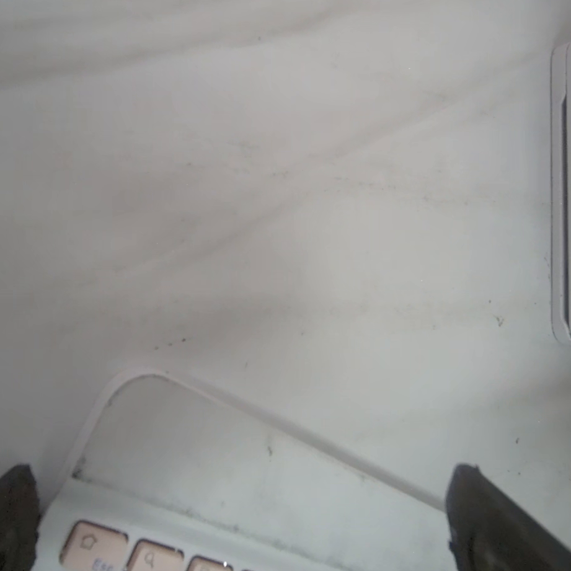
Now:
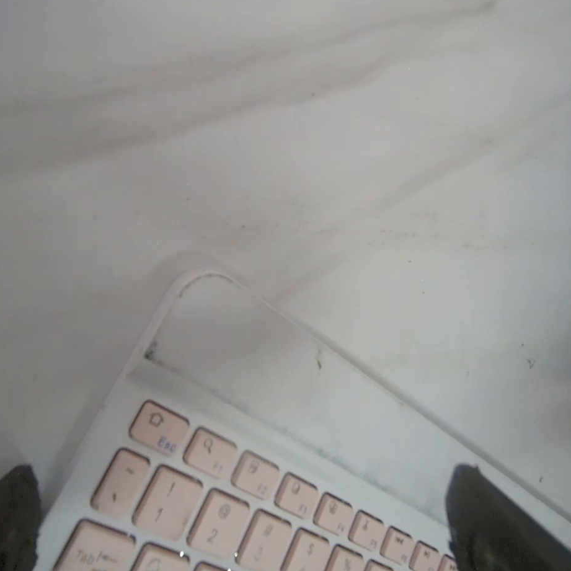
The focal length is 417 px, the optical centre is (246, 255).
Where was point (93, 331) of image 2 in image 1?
[30, 262]
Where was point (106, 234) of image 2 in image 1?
[43, 163]
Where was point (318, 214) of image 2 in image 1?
[270, 157]
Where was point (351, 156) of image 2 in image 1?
[301, 102]
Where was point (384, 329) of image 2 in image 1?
[344, 277]
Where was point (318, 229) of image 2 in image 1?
[270, 171]
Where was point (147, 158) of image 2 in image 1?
[85, 89]
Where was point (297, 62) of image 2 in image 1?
[242, 6]
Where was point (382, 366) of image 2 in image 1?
[344, 315]
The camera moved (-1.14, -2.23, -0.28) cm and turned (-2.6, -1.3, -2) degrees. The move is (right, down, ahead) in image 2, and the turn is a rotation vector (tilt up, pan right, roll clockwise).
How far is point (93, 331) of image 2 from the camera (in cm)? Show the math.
Same point in image 1: (30, 262)
Lens distortion: small
With the camera's turn undone = (30, 262) rotated by (2.6, 1.3, 2) degrees = (42, 236)
Disparity in y = 236 - 331 = -95 px
Pixels from centre = 236 - 255 = -19 px
Depth = (focal length × move down - pixels from centre × move ahead) / disparity = (417 × (-2.23) - (-19) × (-0.28)) / (-95) = (-929.91 - 5.32) / (-95) = -935.23 / (-95) = 9.8 cm
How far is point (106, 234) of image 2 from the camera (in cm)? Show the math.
Same point in image 1: (43, 163)
Lens distortion: small
With the camera's turn undone = (43, 163) rotated by (2.6, 1.3, 2) degrees = (56, 137)
Disparity in y = 137 - 234 = -97 px
Pixels from centre = 137 - 255 = -118 px
Depth = (focal length × move down - pixels from centre × move ahead) / disparity = (417 × (-2.23) - (-118) × (-0.28)) / (-97) = (-929.91 - 33.04) / (-97) = -962.95 / (-97) = 9.9 cm
